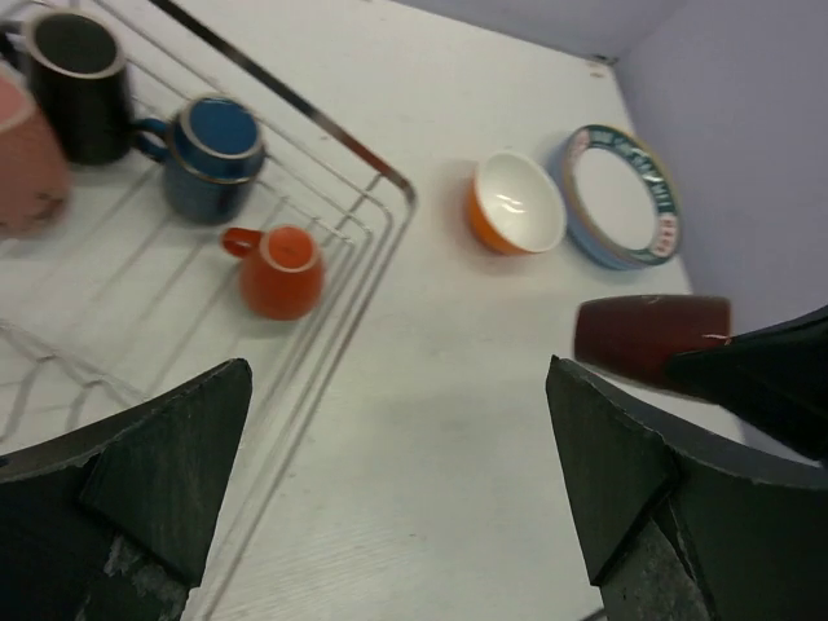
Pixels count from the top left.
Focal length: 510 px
Suppose the blue mug near (211, 149) gets bumped leftward in the photo. Does that move it toward the centre?
1) yes 2) no
2) no
Placing a thin print of this photo face up on a lightbox and looking down, which side would the blue mug near (211, 149) appear on: right or left?
1) left 2) right
1) left
If this photo were turned upside down, which would then appear higher in it: the pink mug near (32, 162) or the black mug near (73, 58)?
1) the pink mug 2) the black mug
1) the pink mug
Which direction, right or left, do you sweep the pink mug near (32, 162) to get it closer to the gripper, as the camera sees it?
1) right 2) left
1) right
